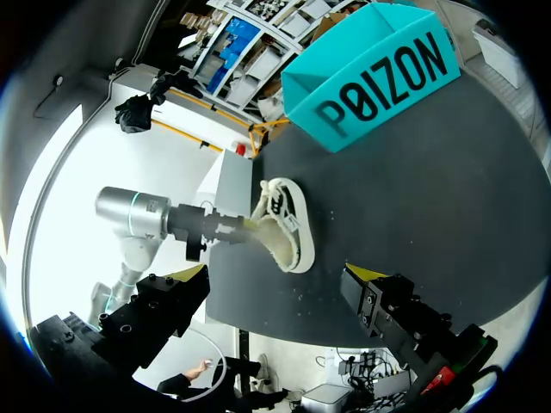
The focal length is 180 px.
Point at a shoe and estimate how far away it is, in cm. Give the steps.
Location: (280, 215)
Opposite edges: (253, 232), (307, 222)
Size in the image = sqrt((307 - 253)^2 + (232 - 222)^2) = 55 px
Real size ≈ 12.4 cm
Depth = focal length * real size / size in the image = 180 * 12.4 / 55 = 40.6 cm
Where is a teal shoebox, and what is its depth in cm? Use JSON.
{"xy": [331, 96], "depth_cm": 27.7}
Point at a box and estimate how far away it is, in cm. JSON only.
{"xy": [263, 64], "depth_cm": 162.4}
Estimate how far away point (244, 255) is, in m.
0.60
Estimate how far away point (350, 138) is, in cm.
36.3
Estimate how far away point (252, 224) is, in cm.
41.0
